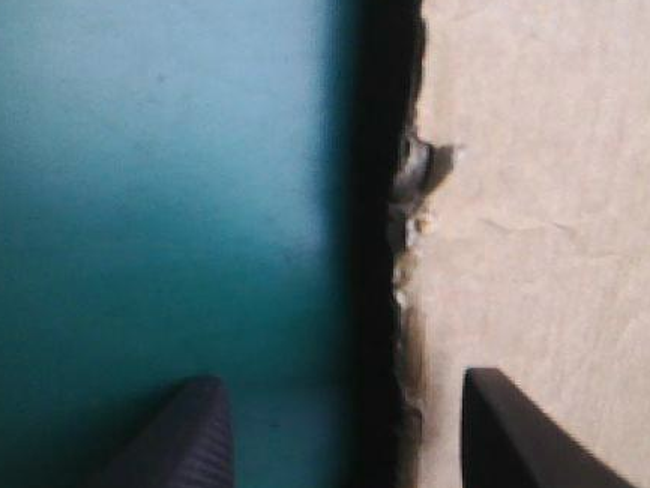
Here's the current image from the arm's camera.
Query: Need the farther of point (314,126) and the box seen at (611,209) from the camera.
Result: box seen at (611,209)
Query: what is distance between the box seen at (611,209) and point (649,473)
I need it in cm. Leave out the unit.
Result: 7.9
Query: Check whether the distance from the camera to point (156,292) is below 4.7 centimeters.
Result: no
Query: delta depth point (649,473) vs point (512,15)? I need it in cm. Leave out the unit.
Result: 6.7
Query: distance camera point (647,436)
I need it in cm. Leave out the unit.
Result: 18.4
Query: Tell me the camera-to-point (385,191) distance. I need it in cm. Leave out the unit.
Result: 12.3
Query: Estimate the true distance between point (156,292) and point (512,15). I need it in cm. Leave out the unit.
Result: 7.3
